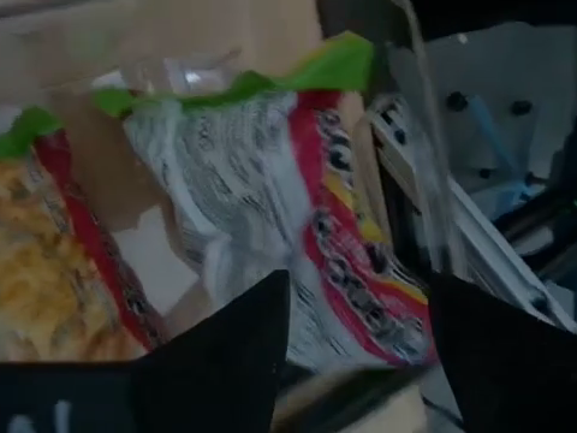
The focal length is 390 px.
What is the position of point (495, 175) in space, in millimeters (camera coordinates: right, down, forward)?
(766, -154, 1363)

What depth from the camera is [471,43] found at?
47.02 inches

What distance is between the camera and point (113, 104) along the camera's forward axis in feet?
0.560

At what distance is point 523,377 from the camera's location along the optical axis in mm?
59

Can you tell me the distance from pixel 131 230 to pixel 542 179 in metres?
1.662

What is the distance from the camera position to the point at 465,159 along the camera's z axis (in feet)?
4.211

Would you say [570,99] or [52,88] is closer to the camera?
[52,88]

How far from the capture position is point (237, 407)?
2.49 inches

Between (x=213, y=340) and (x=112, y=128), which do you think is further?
(x=112, y=128)

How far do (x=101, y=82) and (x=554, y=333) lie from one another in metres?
0.180

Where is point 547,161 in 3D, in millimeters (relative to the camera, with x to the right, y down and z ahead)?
(1043, -221, 1461)

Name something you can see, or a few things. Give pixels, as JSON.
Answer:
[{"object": "green-edged packet", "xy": [290, 229]}]

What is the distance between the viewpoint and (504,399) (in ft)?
0.214

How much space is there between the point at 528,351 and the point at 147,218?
0.167 metres

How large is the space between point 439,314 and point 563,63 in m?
1.787

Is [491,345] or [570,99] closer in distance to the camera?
[491,345]

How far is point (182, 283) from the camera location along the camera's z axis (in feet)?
0.659

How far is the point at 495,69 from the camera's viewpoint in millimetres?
1256
